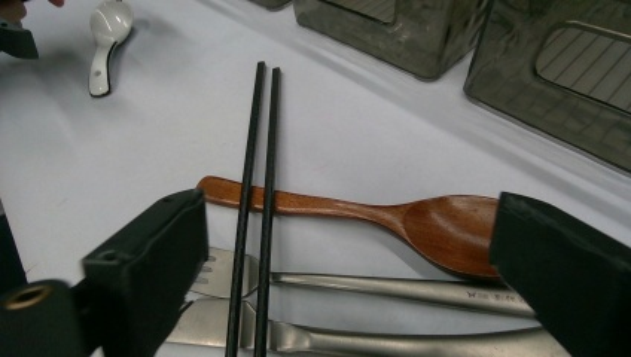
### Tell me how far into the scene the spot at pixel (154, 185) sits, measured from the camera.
around 20.4cm

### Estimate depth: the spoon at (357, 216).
around 16.0cm

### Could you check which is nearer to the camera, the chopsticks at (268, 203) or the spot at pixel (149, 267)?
the spot at pixel (149, 267)

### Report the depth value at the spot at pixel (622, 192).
around 15.9cm

